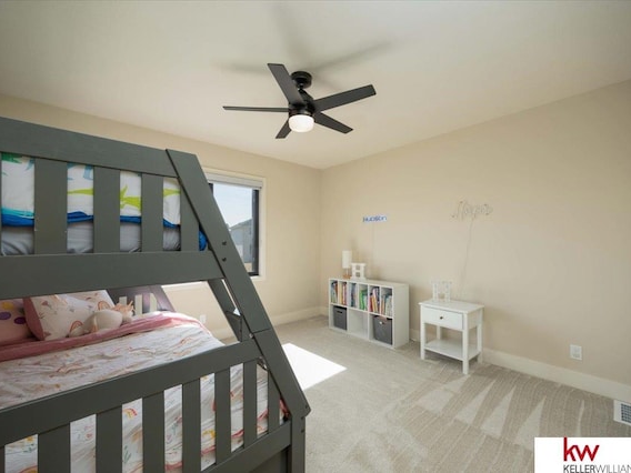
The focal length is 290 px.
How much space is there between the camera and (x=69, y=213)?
750mm

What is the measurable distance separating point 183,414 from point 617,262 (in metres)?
2.98

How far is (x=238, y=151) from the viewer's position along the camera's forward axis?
3641 mm

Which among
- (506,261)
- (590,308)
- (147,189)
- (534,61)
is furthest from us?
(506,261)

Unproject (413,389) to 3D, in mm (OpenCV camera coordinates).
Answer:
(784, 1220, 2273)

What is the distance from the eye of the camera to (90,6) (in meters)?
1.44

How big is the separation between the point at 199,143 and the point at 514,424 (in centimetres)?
379

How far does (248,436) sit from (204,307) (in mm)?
2527

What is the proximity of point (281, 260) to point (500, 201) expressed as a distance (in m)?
2.72

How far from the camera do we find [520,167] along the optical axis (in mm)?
2595

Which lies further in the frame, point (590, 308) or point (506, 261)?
point (506, 261)

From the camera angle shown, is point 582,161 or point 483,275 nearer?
point 582,161

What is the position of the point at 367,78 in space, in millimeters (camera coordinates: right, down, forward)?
(372, -1141, 2057)

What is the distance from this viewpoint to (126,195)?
83 cm

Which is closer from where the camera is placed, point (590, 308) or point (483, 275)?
point (590, 308)

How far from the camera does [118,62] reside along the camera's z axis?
188 centimetres

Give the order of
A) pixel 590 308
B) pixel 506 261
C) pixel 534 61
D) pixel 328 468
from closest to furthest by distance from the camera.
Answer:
1. pixel 328 468
2. pixel 534 61
3. pixel 590 308
4. pixel 506 261

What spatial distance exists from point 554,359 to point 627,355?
0.44m

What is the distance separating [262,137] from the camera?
318cm

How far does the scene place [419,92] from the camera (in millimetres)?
2249

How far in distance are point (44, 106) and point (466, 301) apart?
429 centimetres

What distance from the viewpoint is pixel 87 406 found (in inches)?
29.2

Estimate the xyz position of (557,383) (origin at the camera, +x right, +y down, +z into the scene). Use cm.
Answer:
(199, 121, 234)
